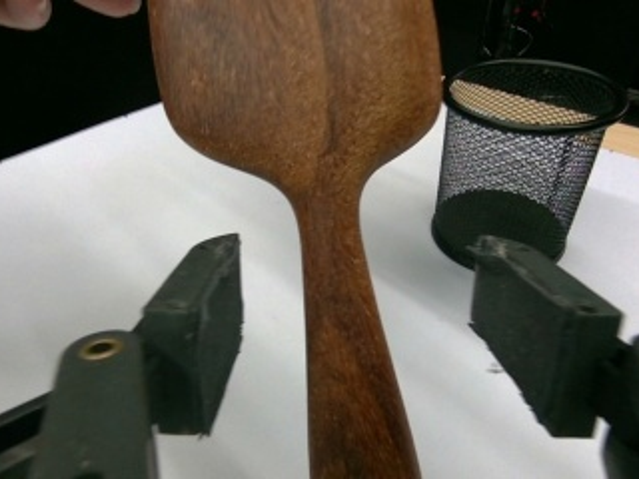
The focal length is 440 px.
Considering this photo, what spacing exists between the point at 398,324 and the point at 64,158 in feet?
1.166

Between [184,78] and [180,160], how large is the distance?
0.319 meters

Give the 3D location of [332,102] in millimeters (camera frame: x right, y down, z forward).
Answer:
(3, -28, 89)

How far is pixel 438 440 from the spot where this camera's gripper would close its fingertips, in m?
0.117

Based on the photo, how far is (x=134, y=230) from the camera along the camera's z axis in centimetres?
31.7

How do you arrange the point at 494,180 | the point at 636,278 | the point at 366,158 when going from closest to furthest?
1. the point at 366,158
2. the point at 494,180
3. the point at 636,278

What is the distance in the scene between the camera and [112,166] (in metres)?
0.390

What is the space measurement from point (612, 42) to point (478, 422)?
5.946 ft

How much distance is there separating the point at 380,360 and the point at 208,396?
0.174ft

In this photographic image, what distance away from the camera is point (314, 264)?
0.375 ft

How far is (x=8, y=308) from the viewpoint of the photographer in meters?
0.265

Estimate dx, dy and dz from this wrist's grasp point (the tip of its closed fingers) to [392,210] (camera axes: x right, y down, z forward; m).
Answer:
(0.043, -0.027, 0.199)

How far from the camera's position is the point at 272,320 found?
0.244 m

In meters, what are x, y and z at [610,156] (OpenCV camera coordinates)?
(0.233, -0.067, 0.345)

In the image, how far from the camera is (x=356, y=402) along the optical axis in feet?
0.354

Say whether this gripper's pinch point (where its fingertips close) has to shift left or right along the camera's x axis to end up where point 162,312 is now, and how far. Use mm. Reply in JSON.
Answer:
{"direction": "left", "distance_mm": 33}

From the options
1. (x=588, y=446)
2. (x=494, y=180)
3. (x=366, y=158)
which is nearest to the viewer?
(x=366, y=158)

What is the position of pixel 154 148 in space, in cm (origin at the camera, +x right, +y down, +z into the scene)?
(-15.6, -8.6, 41.1)

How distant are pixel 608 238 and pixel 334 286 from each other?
241 mm

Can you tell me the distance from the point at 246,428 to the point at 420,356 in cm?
9.1

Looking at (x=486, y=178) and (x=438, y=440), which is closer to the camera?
(x=438, y=440)

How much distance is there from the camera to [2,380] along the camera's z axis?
0.227 meters

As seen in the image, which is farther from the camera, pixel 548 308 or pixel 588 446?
pixel 588 446

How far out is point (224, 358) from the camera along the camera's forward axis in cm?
7.8

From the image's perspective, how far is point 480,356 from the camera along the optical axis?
0.216m

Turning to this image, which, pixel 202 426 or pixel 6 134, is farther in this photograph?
pixel 6 134

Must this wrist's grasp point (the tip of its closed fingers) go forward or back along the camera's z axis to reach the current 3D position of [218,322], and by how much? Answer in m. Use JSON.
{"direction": "back", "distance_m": 0.037}
